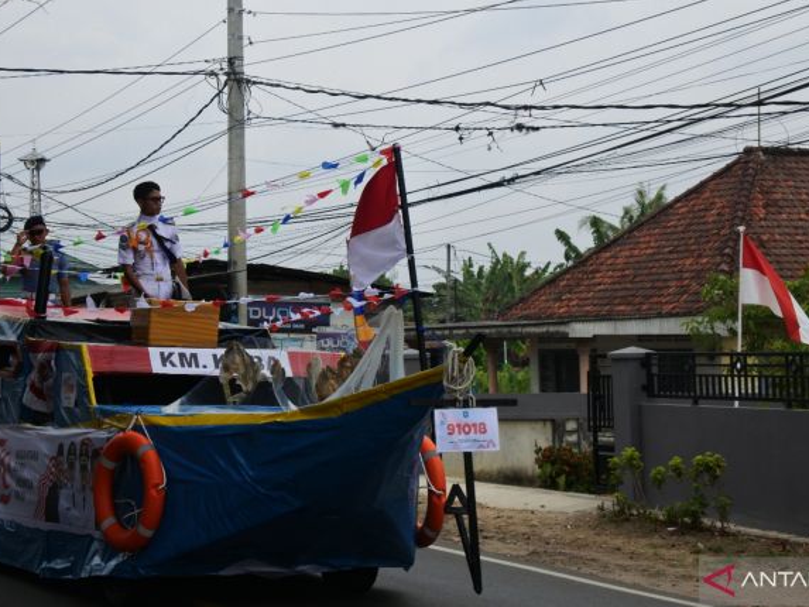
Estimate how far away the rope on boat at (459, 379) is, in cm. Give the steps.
Opposite edges: (459, 346), (459, 407)
Actual size: about 34.9 cm
Size in pixels = 407 - 346 = 61 px
Focal length: about 1310 px
Distance from the camera = focal length * actual size / size in pixels = 1310 * 34.9 / 61 = 749.5 cm
